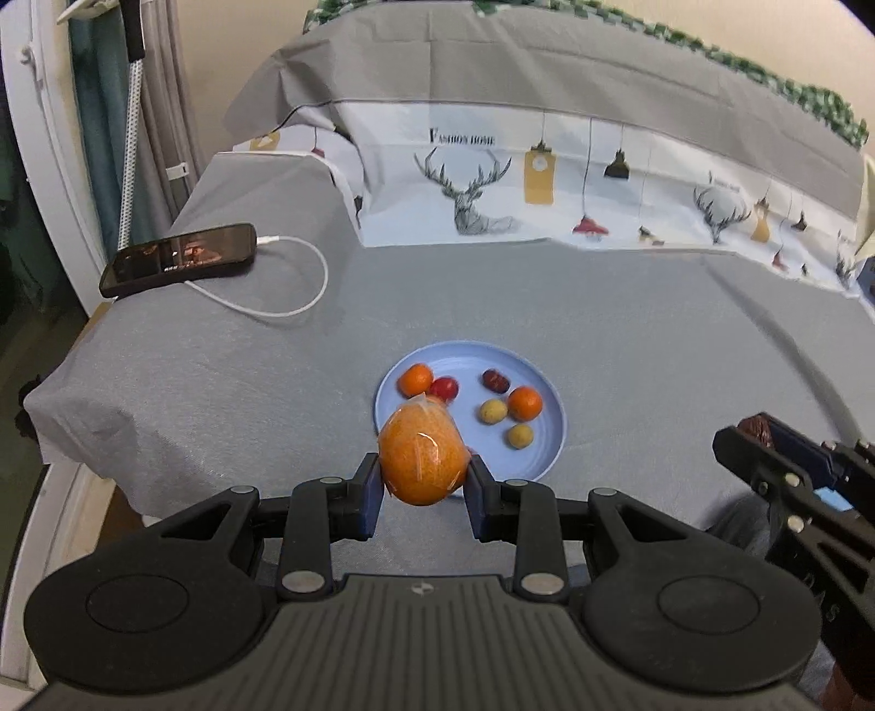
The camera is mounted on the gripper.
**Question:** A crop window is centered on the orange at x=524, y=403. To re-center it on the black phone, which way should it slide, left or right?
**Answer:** left

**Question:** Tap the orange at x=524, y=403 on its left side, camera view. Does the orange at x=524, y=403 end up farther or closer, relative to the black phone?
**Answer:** farther

